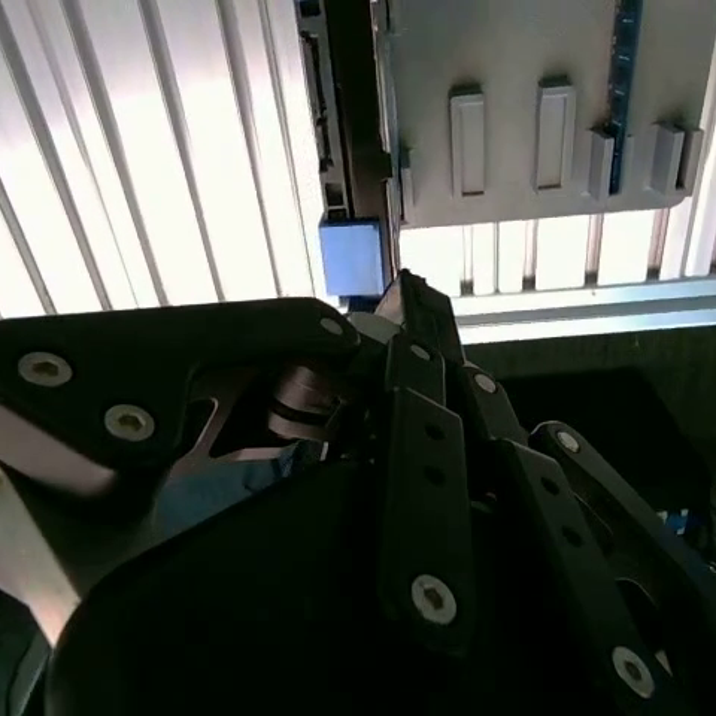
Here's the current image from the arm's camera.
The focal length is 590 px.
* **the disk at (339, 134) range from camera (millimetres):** 185
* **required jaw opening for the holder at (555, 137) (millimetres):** 19
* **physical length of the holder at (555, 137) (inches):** 2.2
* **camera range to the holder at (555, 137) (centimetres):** 31.6
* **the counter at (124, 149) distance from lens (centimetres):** 33.8
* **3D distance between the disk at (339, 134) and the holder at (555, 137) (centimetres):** 17.7
